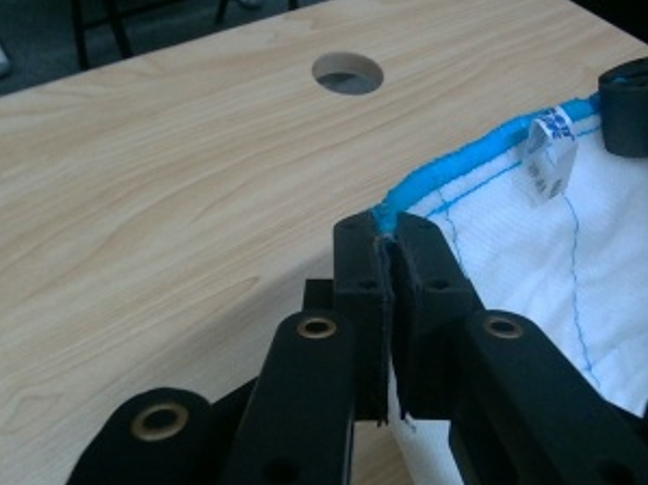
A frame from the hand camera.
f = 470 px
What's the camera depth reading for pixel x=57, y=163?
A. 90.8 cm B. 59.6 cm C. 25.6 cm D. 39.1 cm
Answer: C. 25.6 cm
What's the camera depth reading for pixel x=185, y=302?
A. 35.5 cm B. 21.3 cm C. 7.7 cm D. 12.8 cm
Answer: B. 21.3 cm
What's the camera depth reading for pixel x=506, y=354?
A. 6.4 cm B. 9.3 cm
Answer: A. 6.4 cm
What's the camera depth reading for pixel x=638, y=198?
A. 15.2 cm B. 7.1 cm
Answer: A. 15.2 cm
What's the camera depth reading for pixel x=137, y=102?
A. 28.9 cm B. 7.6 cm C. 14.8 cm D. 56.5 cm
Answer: A. 28.9 cm
